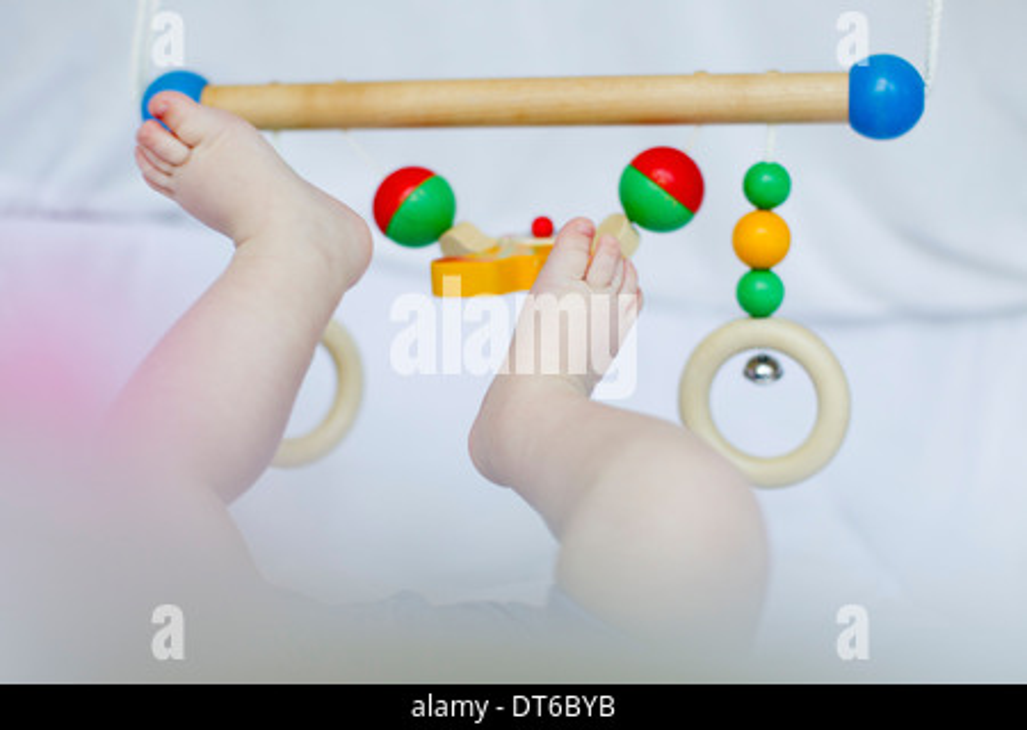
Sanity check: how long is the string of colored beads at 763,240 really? 6.6 cm
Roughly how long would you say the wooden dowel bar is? 26.4 cm
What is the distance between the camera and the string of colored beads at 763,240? 87.1 cm
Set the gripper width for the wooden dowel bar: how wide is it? 1.9 cm
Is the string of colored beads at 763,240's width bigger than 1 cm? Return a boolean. True
